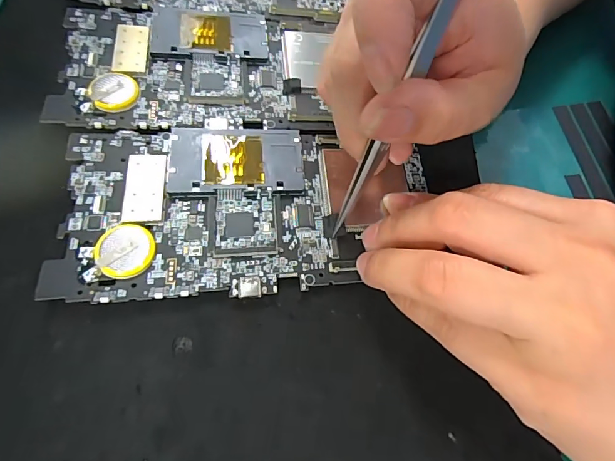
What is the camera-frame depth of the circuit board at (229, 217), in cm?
17.7
